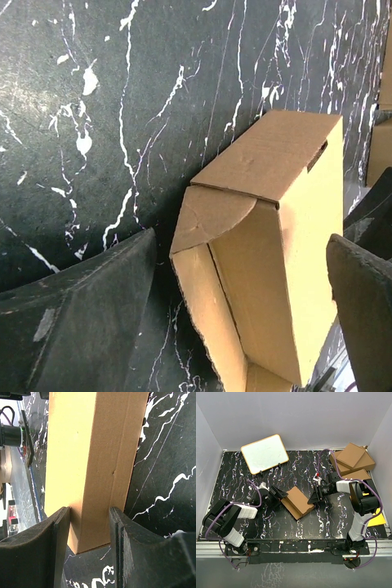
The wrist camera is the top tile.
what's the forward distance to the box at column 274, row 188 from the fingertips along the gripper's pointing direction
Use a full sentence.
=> The gripper's remaining advance to be level with the box at column 274, row 188 is 0.016 m.
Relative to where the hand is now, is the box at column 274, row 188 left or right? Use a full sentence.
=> With respect to the fingers, the box at column 274, row 188 is located on the right.
